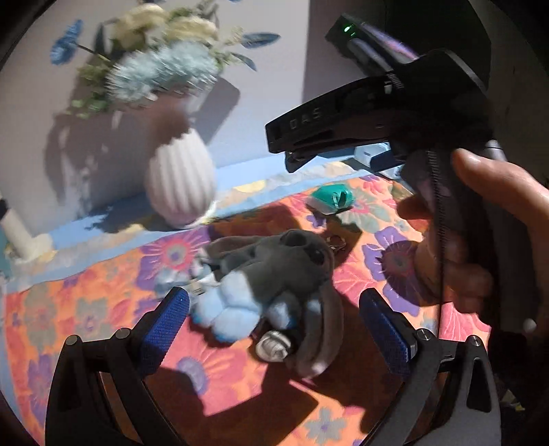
<question>From where this photo was taken, how far away is the small teal soft pouch near <331, 199>? Tell me briefly.</question>
<answer>Roughly 25.2 centimetres from the viewpoint.</answer>
<question>What distance is the floral orange-and-purple quilted cloth near <103, 309> from the camera at? Answer in a sentence.</question>
<answer>The floral orange-and-purple quilted cloth near <103, 309> sits about 16.6 centimetres away.</answer>
<question>is the white wall near <281, 86> behind the spot at <441, 221> depth-wise
Yes or no?</question>
<answer>yes</answer>
<question>Judging from the image, how far is the floral orange-and-purple quilted cloth near <103, 309> from the white wall near <281, 86>? Tell me briefly.</question>
<answer>About 42.5 centimetres apart.</answer>
<question>Could you figure out which of the white ribbed ceramic vase near <181, 178> and the spot at <432, 104> is farther away? Tell me briefly.</question>
<answer>The white ribbed ceramic vase near <181, 178>, I'd say.</answer>
<question>Of the spot at <203, 240> and the spot at <256, 306>, which lies nearer to the camera? Answer in a sentence.</question>
<answer>I'd say the spot at <256, 306>.</answer>
